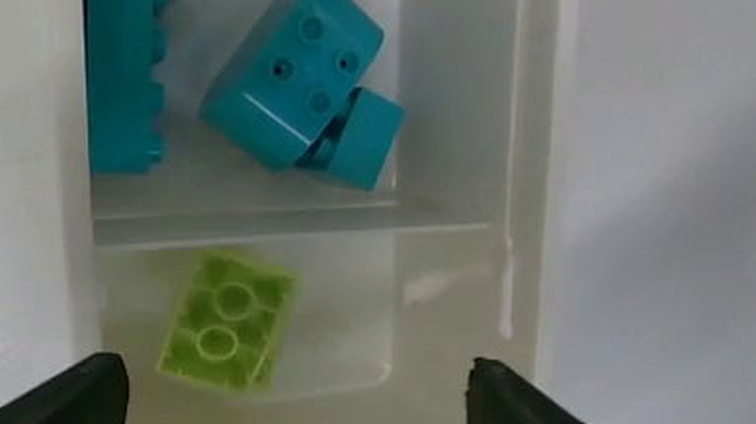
Would the NumPy slice img[:, img.shape[1] // 2:] include the lime lego at 227,321? Answer: No
If you covered the left half of this photo with your hand, would most of the lime lego at 227,321 still be visible? Answer: No
